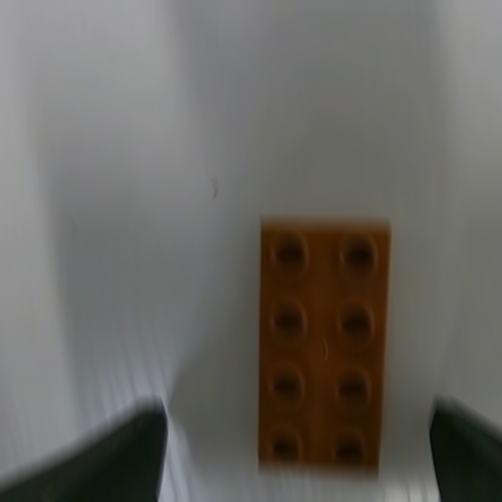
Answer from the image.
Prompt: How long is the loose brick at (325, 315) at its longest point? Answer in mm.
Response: It's about 61 mm long.

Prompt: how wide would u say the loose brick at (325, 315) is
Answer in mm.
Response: Close to 30 mm.

